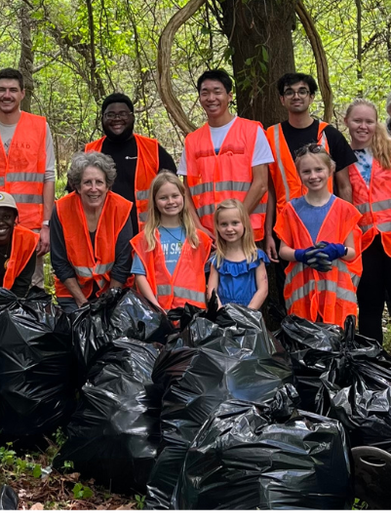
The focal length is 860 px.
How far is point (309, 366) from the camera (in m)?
3.469
